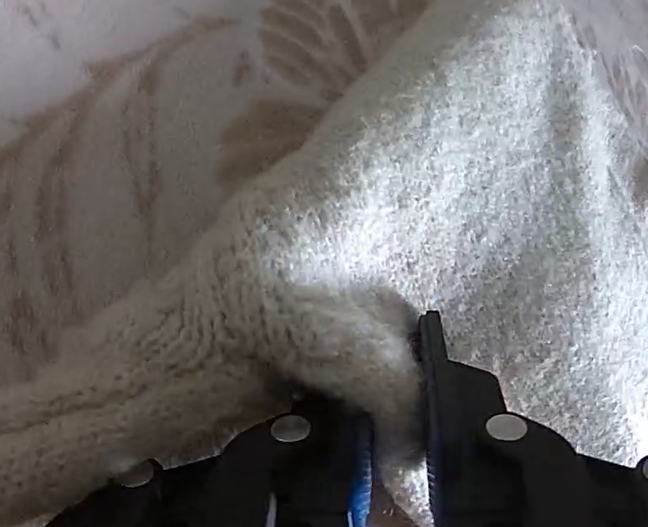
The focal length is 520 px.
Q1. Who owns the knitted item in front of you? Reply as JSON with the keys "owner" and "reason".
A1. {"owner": null, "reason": "I can't tell from the image who owns the knitted item."}

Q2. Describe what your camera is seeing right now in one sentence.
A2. My black gripper's two fingers are around a fold of pale, fuzzy knitted fabric, which lies on a light cloth with a brownish leaf-like pattern.

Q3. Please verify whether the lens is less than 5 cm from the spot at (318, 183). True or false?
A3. false

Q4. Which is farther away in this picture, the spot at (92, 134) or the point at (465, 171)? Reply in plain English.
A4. The point at (465, 171) is the farther one.

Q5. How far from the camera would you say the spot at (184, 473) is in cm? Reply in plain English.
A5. 7.6 cm from the camera.

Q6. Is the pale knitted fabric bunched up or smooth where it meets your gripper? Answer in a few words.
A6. Bunched up

